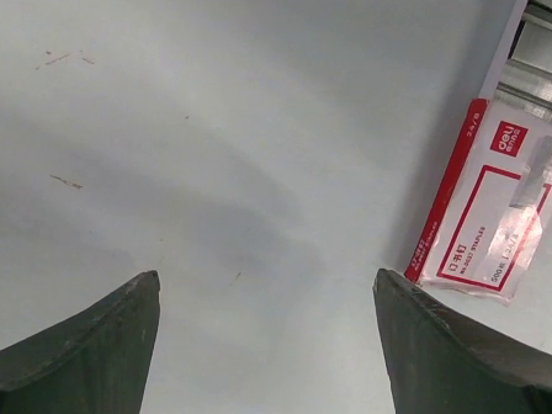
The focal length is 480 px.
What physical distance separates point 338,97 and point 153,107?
5.8 cm

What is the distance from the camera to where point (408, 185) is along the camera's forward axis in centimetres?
16.7

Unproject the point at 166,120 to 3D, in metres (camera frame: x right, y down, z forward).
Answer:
(-0.034, -0.027, 0.148)

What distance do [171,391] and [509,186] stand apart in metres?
0.140

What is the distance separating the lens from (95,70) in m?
0.140

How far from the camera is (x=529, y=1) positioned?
5.91 inches

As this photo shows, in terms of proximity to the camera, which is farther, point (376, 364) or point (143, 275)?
point (376, 364)

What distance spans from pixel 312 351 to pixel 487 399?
0.368 feet

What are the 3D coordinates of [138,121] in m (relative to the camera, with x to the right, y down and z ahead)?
(-0.042, -0.026, 0.147)

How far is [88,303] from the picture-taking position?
16.3 centimetres

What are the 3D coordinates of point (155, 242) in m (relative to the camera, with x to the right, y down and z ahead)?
(-0.040, 0.012, 0.159)

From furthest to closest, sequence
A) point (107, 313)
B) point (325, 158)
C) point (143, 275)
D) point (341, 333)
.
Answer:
point (341, 333) > point (325, 158) > point (143, 275) > point (107, 313)

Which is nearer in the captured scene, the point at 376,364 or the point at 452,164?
the point at 452,164

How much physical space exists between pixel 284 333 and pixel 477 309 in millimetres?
75

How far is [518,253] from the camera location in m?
0.169

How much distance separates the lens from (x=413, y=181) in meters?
0.166

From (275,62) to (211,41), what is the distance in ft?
0.066

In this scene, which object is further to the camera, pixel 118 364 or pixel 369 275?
pixel 369 275

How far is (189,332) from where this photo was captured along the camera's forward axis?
17.2cm

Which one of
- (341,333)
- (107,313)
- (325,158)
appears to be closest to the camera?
(107,313)

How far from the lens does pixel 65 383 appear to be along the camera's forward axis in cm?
7.8

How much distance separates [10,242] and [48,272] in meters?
0.015

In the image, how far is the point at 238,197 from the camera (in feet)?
0.522
